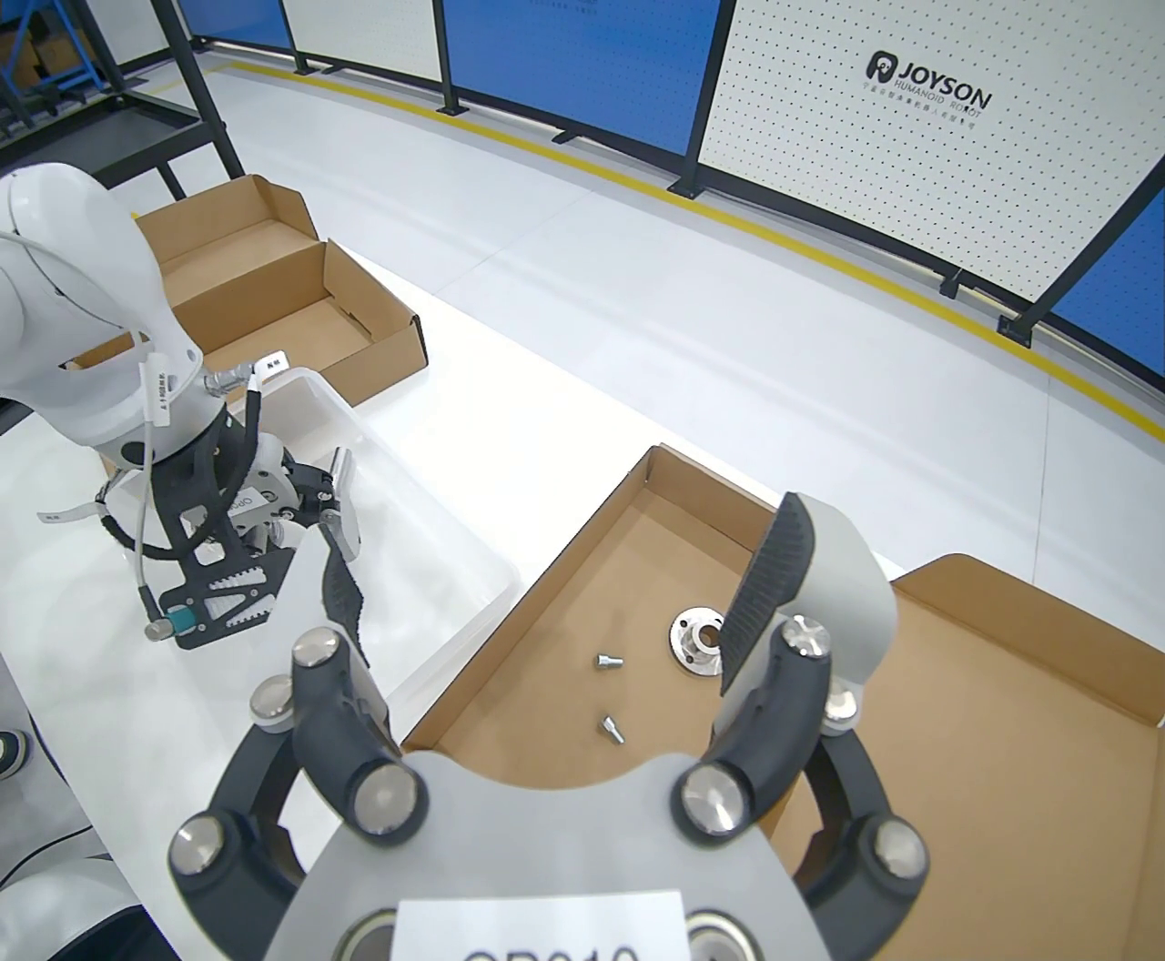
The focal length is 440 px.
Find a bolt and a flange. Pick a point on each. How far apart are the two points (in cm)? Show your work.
Bolt: at (607, 662), depth ≈ 34.0 cm
Flange: at (696, 635), depth ≈ 34.7 cm
Difference in the image plane ≈ 7.4 cm
Depth difference = 34.7 − 34.0 = 0.7 cm
Distance = √(difference in the image plane² + depth difference²) = √(7.4² + 0.7²) = 7.4 cm
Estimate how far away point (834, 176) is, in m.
1.33
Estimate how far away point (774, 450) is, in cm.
103.4
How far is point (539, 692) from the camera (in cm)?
33.2
